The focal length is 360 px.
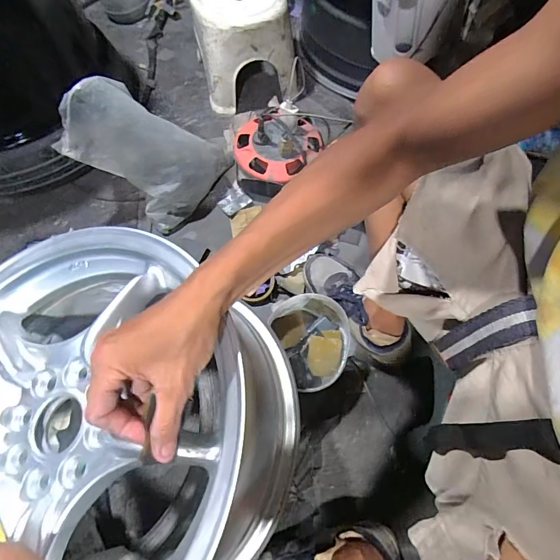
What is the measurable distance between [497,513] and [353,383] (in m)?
0.347

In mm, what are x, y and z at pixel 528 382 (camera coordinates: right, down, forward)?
(226, 93, 320)

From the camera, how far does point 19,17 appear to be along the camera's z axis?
69.1cm

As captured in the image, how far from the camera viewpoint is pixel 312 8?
0.917 metres

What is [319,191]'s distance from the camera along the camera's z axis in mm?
316

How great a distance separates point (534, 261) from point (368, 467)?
18.50 inches

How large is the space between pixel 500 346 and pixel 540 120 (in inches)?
8.45

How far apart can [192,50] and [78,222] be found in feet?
1.900

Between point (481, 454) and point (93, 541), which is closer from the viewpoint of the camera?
point (481, 454)

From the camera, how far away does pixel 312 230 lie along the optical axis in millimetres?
327

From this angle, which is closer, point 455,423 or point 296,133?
point 455,423

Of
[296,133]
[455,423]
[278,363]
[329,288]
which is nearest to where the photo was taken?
[455,423]

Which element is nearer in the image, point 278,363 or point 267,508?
point 267,508

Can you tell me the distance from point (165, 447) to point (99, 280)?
0.833ft

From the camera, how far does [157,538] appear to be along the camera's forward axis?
49.1cm

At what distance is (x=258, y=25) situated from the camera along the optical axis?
776 millimetres

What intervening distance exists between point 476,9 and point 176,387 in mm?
676

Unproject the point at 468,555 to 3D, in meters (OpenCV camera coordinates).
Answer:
(0.179, 0.259, 0.345)

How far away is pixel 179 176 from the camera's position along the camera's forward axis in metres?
0.743

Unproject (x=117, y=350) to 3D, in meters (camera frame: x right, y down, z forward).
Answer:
(-0.119, 0.052, 0.277)

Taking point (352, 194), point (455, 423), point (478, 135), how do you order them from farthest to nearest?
1. point (455, 423)
2. point (352, 194)
3. point (478, 135)

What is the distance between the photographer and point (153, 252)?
0.399 m

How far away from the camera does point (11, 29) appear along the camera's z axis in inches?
27.33
